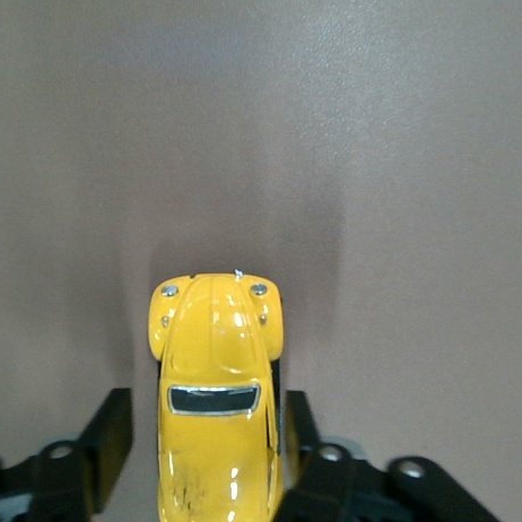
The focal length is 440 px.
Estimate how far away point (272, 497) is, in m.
0.147
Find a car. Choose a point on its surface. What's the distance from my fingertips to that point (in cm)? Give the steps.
Where the fingertips would meet: pixel (211, 411), depth ≈ 16.4 cm
Car: pixel (216, 323), depth ≈ 14.3 cm
Forward = object depth - fingertip depth = 14.3 - 16.4 = -2.1 cm
Right of the fingertips ≈ 0.3 cm
Down from the fingertips ≈ -3.6 cm
Distance = √(forward² + right² + down²) = √((-2.1)² + 0.3² + (-3.6)²) = 4.2 cm
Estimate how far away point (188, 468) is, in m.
0.138
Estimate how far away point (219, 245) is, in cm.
16.6
